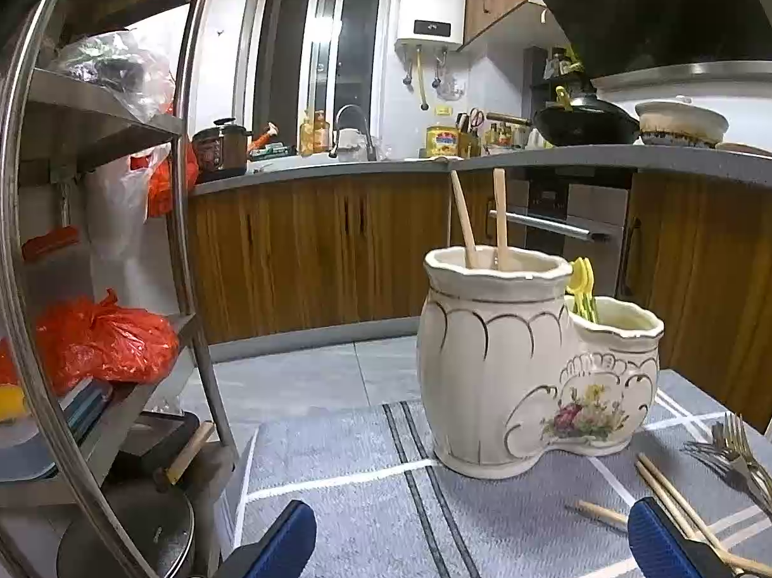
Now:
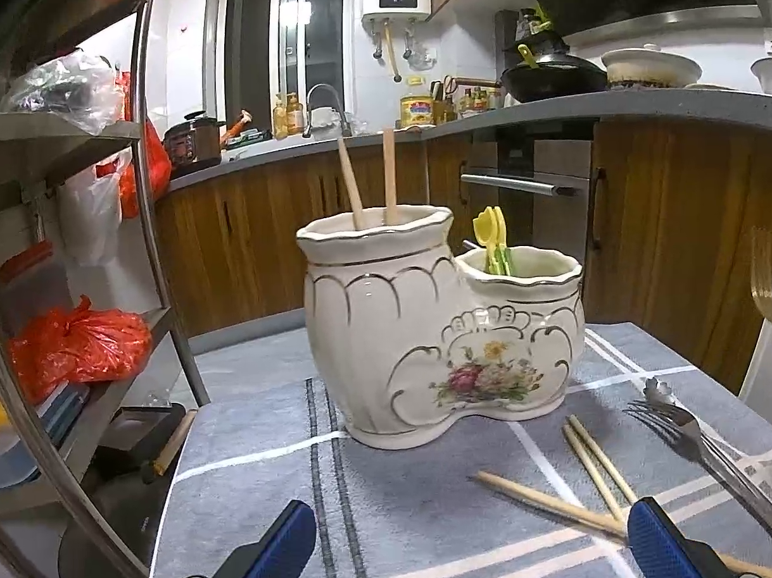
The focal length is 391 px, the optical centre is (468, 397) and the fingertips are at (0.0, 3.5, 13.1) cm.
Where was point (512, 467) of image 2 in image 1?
[600, 498]
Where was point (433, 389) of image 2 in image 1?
[542, 425]
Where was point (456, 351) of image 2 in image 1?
[567, 391]
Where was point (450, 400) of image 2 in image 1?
[550, 435]
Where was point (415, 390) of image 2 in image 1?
[529, 425]
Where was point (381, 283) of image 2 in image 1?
[519, 324]
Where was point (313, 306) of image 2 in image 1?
[441, 337]
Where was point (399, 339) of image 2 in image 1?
[529, 377]
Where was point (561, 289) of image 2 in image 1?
[651, 342]
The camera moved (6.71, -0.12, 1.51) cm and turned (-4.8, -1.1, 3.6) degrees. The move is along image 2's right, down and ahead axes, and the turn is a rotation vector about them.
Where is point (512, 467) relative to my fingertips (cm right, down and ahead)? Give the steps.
Same point in image 1: (600, 498)
Lens distortion: too large to triangulate
Depth ≈ 22.3 cm
Right of the camera = (x − centre x) × depth / focal length = (512 − 468) × 22.3 / 391 = 2.5 cm
Down from the camera = (y − centre y) × depth / focal length = (467 − 397) × 22.3 / 391 = 4.0 cm
From the fingertips = (right, down, depth) − fingertips = (2.5, 4.0, 22.3) − (0.0, 3.5, 13.1) = (2.5, 0.5, 9.2) cm
Between the fingers? no
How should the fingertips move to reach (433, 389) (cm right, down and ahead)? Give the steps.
Same point in image 1: (542, 425)
Lens distortion: small
With the camera's turn undone = (542, 425) rotated by (4.8, 1.1, -3.6) degrees = (550, 387)
Parallax in x = 550 − 433 = 117 px
Pixels from centre = 550 − 468 = 82 px
Depth = (focal length × move right − pixels from centre × move ahead) / parallax = (391 × 6.71 − 82 × 1.51) / 117 = (2623.61 − 123.82) / 117 = 2499.79 / 117 = 21.4 cm
Right of the camera = (x − centre x) × depth / focal length = (433 − 468) × 21.4 / 391 = -1.9 cm
Down from the camera = (y − centre y) × depth / focal length = (389 − 397) × 21.4 / 391 = -0.4 cm
From the fingertips = (right, down, depth) − fingertips = (-1.9, -0.4, 21.4) − (0.0, 3.5, 13.1) = (-1.9, -3.9, 8.3) cm
Between the fingers? no
